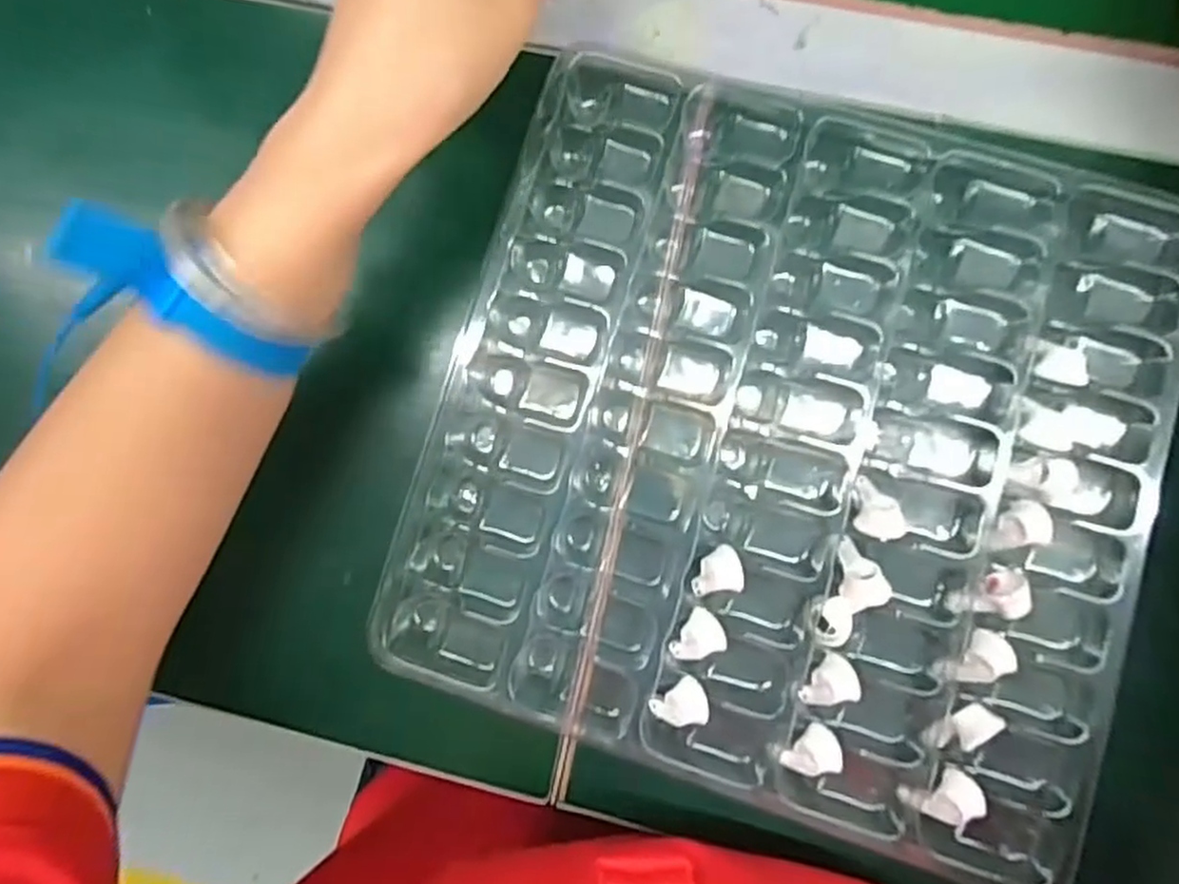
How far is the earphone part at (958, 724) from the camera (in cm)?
25.7
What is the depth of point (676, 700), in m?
0.26
